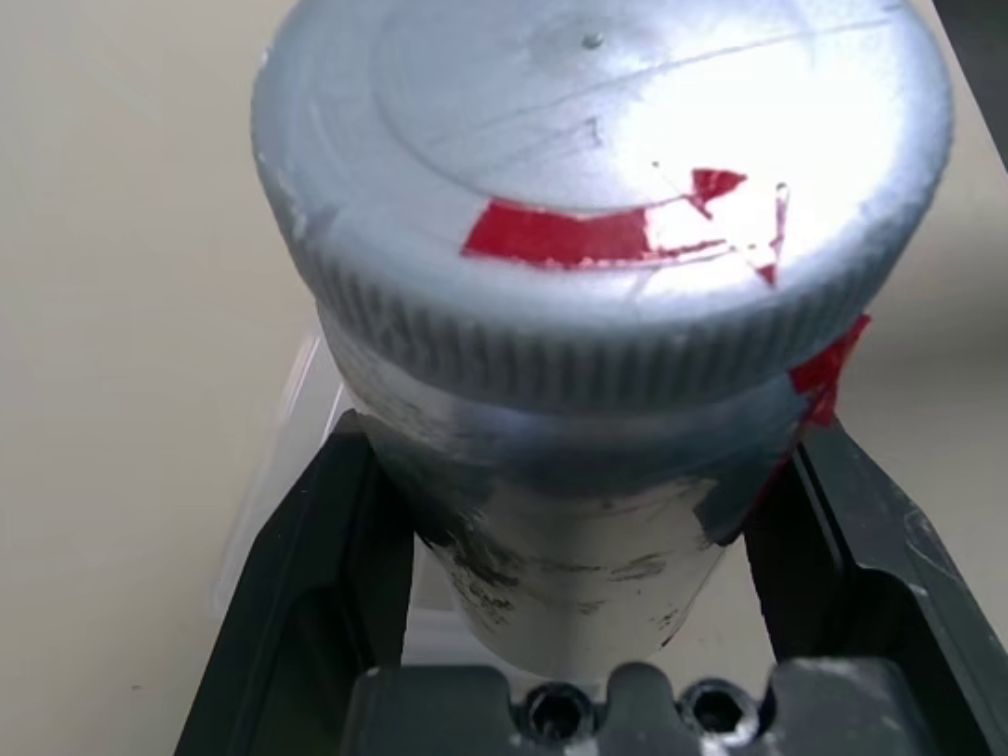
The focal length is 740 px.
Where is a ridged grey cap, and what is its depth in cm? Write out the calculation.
Position in the image: (581, 168)
Edge pixels: (258, 169), (942, 169)
Apparent size = 942 - 258 = 684 px
Real size ≈ 5.3 cm
Depth = focal length * real size / apparent size = 740 * 5.3 / 684 = 5.7 cm
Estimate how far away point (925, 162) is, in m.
0.054
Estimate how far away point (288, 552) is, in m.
0.082
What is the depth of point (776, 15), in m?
0.061
